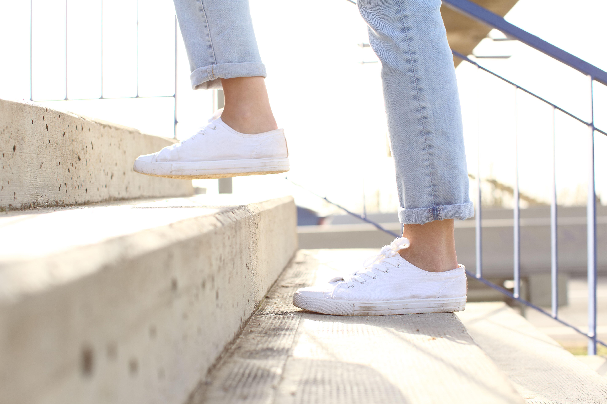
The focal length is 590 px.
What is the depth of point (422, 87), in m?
0.813
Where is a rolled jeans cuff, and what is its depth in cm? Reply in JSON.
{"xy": [436, 213], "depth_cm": 83.5}
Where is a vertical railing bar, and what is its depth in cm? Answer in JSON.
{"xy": [590, 237], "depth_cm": 125.0}
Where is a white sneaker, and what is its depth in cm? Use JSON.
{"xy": [388, 289], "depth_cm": 88.6}
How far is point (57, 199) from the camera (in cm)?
92.5
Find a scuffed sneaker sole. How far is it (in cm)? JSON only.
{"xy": [378, 306], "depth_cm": 88.8}
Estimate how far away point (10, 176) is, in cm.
81.9
